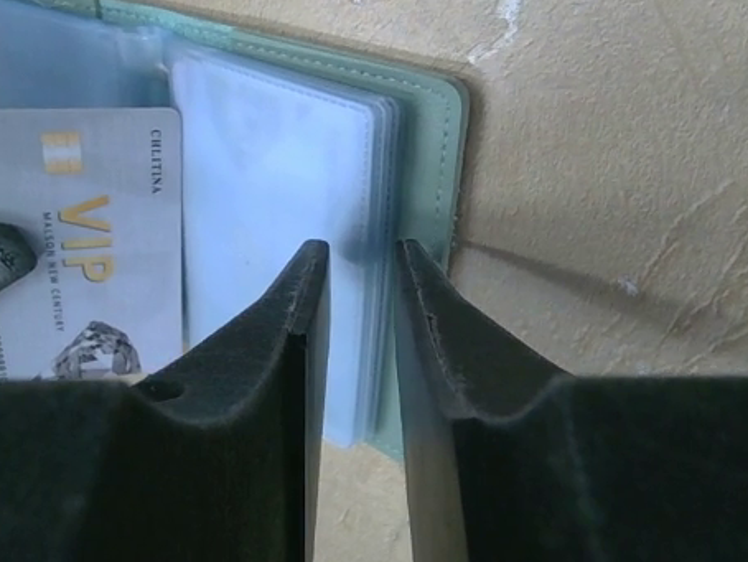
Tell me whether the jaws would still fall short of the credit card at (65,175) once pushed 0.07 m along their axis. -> no
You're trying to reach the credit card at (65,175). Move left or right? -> left
